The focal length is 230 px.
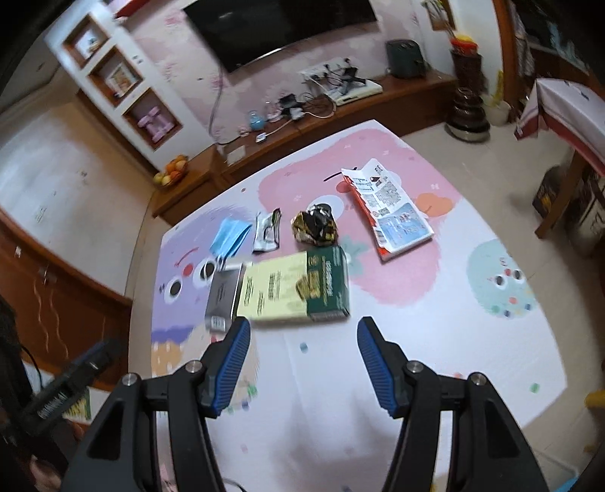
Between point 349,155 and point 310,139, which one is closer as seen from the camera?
point 349,155

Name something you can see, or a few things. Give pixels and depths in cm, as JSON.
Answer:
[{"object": "mask", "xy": [228, 236], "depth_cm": 42.7}, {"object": "box", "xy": [295, 289], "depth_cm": 29.8}]

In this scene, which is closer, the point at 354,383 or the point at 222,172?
the point at 354,383

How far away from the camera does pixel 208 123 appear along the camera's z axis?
4.297 ft

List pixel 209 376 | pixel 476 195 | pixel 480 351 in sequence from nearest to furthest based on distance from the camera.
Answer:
pixel 209 376, pixel 480 351, pixel 476 195

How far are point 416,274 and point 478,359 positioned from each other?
0.454 ft

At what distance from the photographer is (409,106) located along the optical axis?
113.5 centimetres

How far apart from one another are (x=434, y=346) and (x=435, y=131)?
1.665 metres

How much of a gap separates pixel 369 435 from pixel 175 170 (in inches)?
58.32

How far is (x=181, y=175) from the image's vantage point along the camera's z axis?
3.912ft

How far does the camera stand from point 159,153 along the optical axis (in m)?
1.248

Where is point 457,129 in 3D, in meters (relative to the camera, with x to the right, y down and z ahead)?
(1.015, -0.865, 1.090)

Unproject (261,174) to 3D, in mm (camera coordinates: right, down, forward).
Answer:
(-101, -206, 522)

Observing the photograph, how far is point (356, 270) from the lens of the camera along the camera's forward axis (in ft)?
1.019

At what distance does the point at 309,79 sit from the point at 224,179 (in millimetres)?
891

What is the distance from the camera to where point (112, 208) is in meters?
1.818

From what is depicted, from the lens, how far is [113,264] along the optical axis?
5.515 ft

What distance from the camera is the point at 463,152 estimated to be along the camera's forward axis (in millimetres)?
1098
